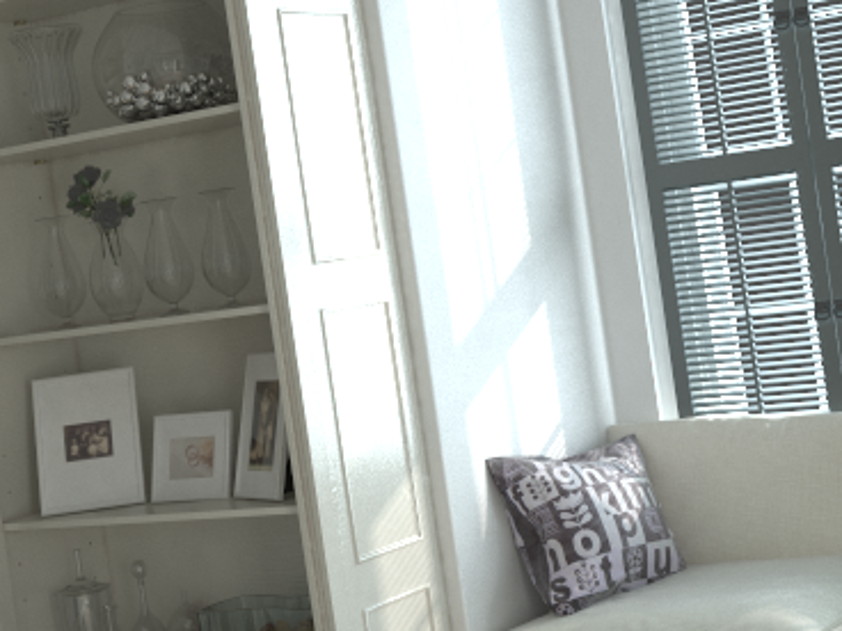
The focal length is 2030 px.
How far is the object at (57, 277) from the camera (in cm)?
458.1
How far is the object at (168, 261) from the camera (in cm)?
441.8
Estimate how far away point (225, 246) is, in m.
4.279
